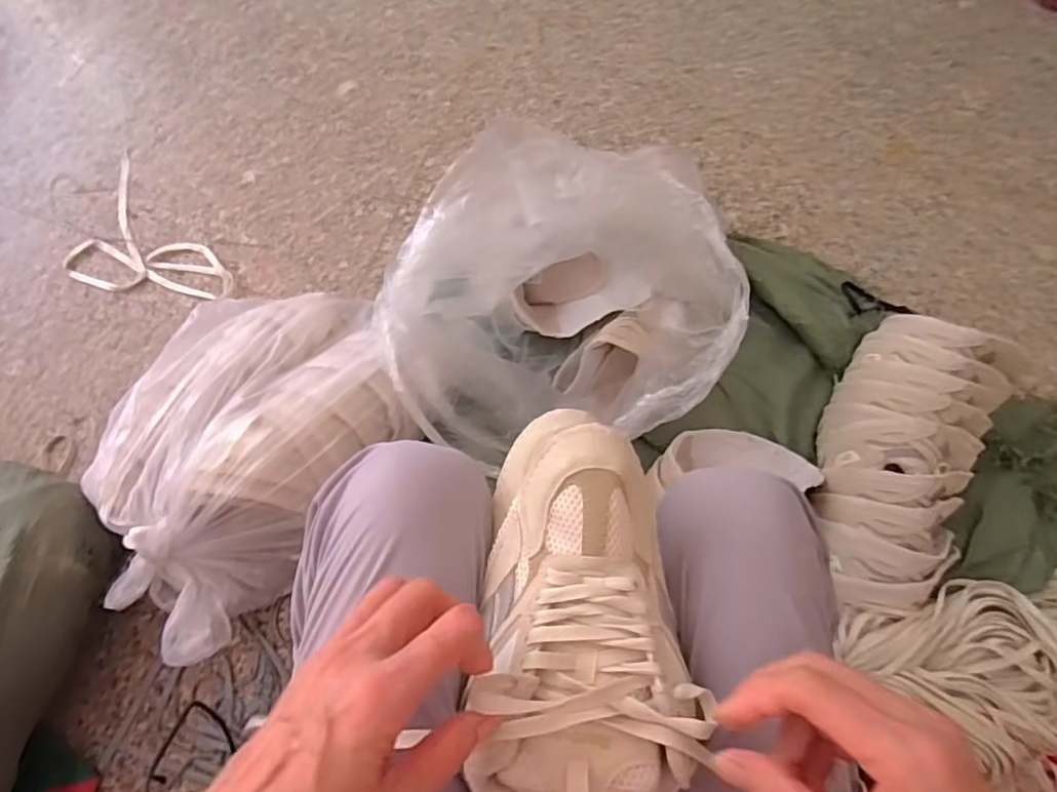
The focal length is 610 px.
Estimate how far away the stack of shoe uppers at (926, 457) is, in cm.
77.2
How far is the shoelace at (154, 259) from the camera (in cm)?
91.8
